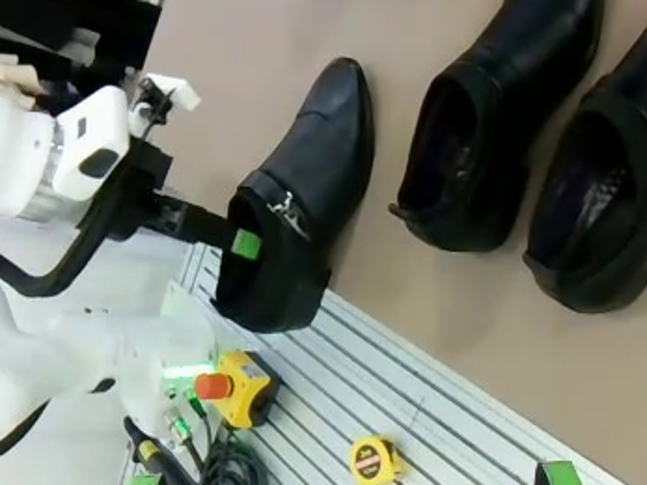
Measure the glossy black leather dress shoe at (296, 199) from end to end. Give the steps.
Physical size ≈ 27.2 cm
Edge pixels: (245, 328), (352, 61)
Size in pixels = sqrt((352 - 245)^2 + (328 - 61)^2) = 288 px
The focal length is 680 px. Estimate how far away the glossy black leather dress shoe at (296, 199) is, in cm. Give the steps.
Distance = focal length * physical size / size in pixels = 680 * 27.2 / 288 = 64.2 cm
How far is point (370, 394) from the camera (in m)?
0.796
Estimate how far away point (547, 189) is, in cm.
41.4
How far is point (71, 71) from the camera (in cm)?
174.1
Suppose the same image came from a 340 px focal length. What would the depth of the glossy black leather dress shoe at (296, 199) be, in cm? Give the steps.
Distance = focal length * physical size / size in pixels = 340 * 27.2 / 288 = 32.1 cm
